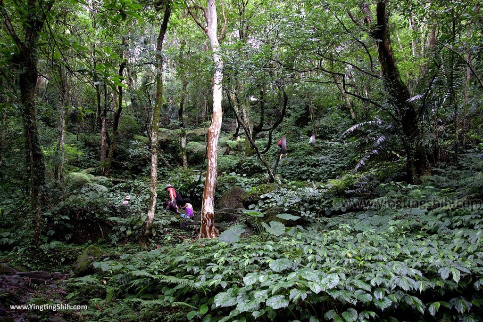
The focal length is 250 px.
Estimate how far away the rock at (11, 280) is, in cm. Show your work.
Endpoints: (0, 281), (22, 280)
True size ≈ 36.3 cm
Size in pixels = √((22 - 0)² + (281 - 280)²) = 22 px
Depth = focal length × true size / size in pixels = 250 × 36.3 / 22 = 412.5 cm
